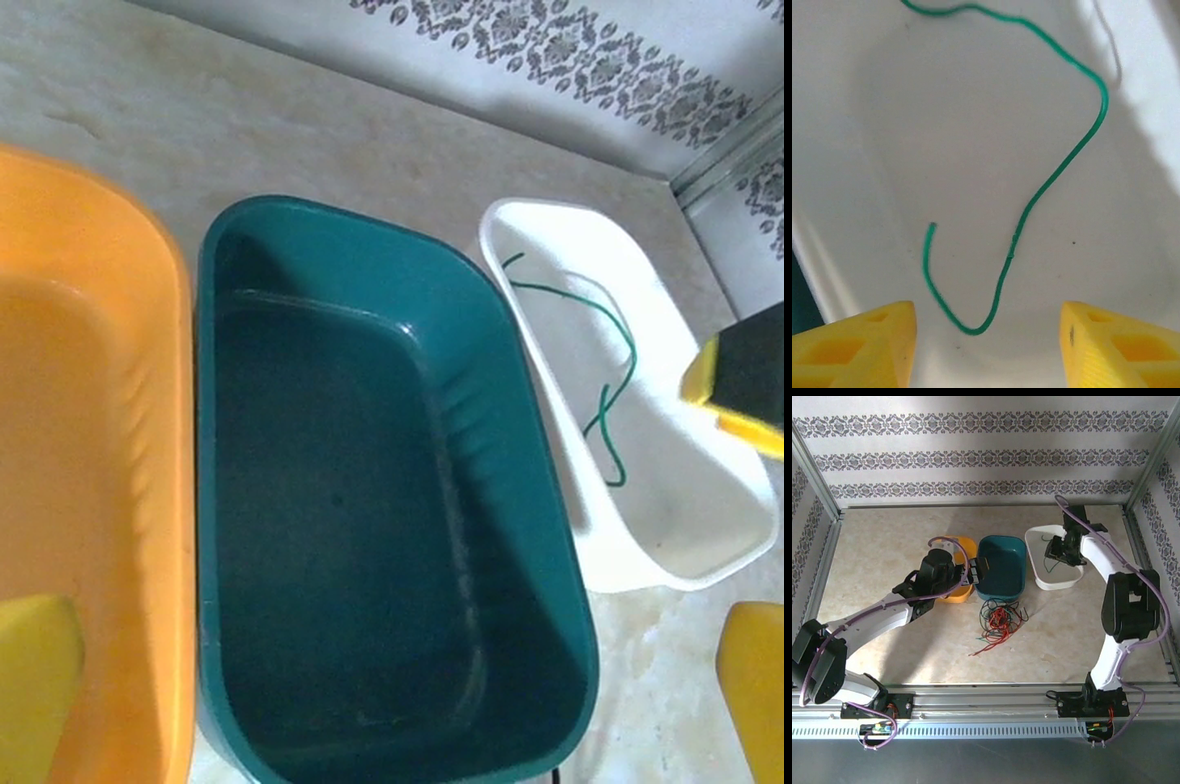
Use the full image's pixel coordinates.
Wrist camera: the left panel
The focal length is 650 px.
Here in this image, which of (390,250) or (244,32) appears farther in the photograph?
(244,32)

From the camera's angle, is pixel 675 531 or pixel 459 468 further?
pixel 675 531

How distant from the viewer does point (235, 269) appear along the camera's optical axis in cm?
31.6

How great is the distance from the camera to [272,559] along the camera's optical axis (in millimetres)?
276

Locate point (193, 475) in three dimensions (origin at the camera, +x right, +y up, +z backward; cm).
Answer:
(-6.5, -2.8, -21.0)

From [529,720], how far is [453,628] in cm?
5.9

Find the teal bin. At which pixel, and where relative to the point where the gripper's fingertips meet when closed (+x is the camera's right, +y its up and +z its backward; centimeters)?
(373, 490), offset (-1.0, -1.4, -22.5)

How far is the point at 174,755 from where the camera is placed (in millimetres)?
171

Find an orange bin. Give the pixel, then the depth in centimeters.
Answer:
[29,409], 25.3 centimeters

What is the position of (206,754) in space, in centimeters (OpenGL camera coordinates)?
(-6.8, -13.3, -23.2)

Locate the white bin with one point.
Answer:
[666, 523]

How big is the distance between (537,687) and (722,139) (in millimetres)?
655

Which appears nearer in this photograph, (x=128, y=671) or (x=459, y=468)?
(x=128, y=671)

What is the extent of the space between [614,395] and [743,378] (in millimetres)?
169

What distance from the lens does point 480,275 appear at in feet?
1.11

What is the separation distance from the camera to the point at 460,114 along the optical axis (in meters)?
0.54

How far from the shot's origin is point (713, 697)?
379 mm

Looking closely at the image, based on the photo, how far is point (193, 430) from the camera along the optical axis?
21.8 cm

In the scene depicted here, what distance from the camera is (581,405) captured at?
0.44 meters

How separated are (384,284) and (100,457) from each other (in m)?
0.17
